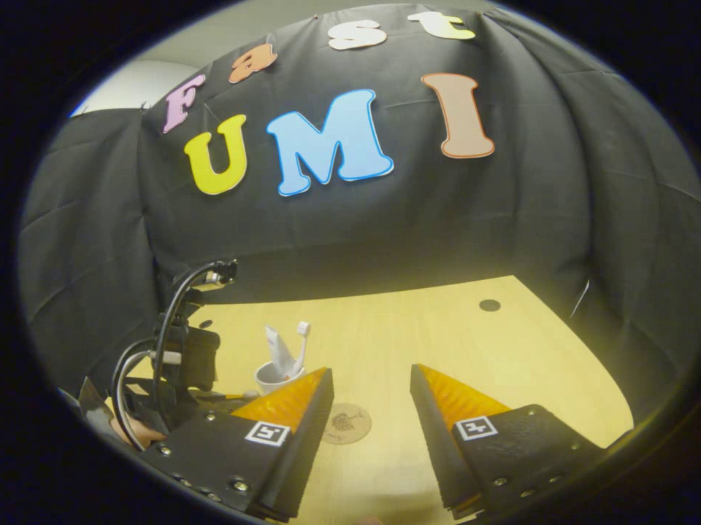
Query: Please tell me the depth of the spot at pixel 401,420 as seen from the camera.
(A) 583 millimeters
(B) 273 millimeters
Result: (B)
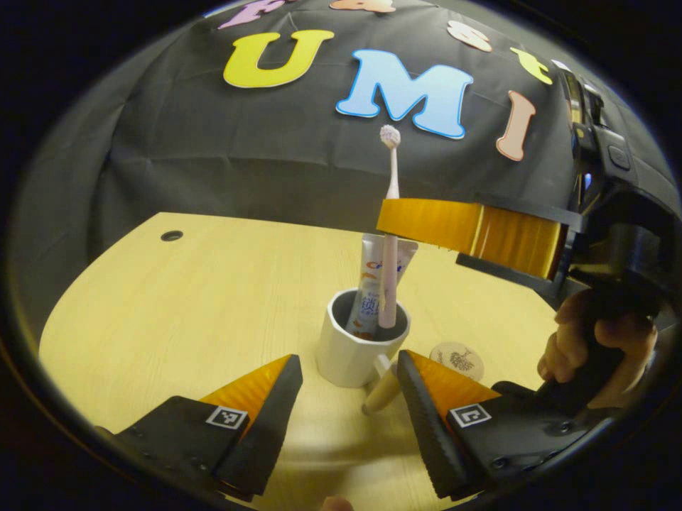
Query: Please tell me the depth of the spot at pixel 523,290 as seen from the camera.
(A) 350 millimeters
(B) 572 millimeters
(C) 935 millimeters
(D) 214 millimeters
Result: (B)
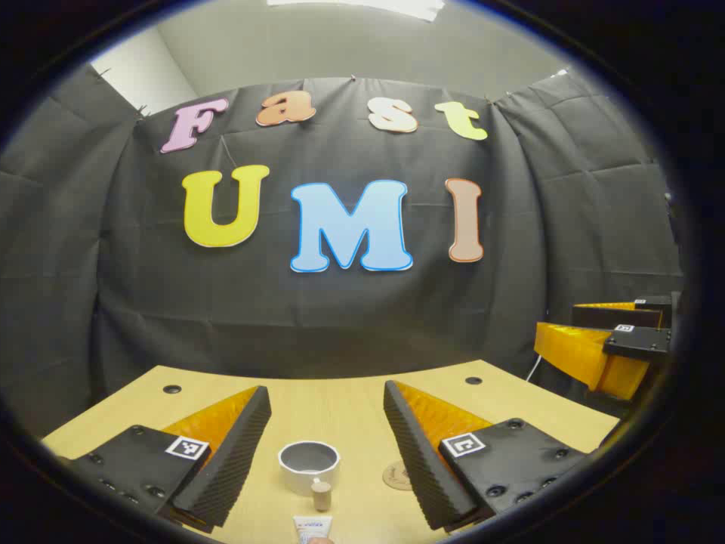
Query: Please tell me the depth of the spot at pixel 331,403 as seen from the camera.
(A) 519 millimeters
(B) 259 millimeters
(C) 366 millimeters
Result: (A)
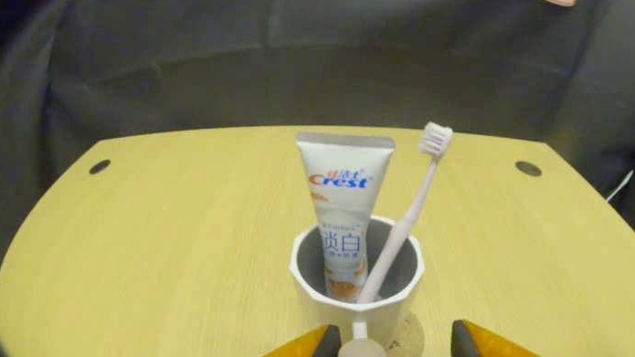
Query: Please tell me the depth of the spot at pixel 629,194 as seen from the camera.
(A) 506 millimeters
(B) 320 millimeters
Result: (A)
